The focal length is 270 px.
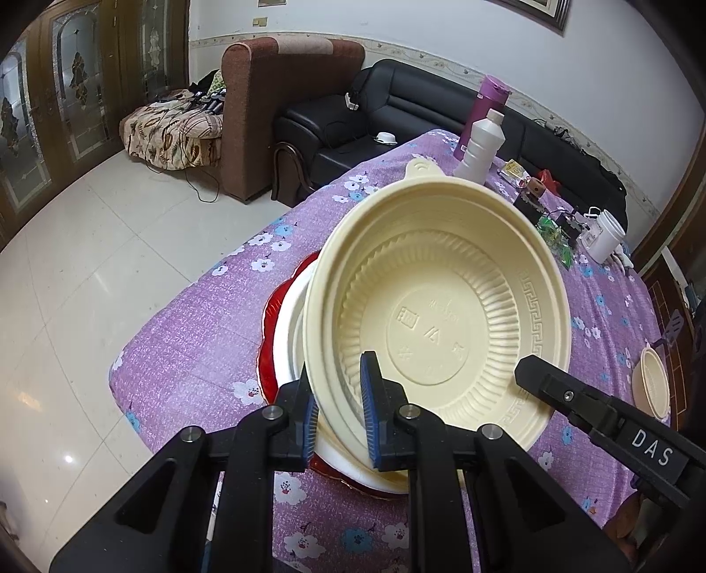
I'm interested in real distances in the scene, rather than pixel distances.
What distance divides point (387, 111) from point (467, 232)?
1540 mm

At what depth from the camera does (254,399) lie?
175 mm

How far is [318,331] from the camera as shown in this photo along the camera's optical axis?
0.307ft

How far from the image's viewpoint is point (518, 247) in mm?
130

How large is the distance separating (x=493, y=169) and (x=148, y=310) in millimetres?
1366

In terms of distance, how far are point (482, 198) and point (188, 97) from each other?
253.4 centimetres

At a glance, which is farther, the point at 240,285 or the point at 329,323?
the point at 240,285

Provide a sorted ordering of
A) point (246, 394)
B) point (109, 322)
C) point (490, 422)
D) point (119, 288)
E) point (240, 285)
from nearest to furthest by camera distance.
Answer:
point (490, 422) < point (246, 394) < point (240, 285) < point (109, 322) < point (119, 288)

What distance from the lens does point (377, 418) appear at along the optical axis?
7.6 centimetres

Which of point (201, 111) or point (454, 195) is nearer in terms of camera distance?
point (454, 195)

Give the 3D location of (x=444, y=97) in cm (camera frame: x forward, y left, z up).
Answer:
(116.9, -58.5, 108.1)

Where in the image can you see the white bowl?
[291, 335]

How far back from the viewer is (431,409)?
5.19 inches

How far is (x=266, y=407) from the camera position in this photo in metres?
0.081

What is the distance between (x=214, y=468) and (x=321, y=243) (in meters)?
0.238

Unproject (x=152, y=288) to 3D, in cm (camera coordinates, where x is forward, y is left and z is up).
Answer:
(105.9, 87.9, 0.1)

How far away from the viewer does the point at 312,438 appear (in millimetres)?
77

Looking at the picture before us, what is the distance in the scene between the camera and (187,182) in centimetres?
153.3
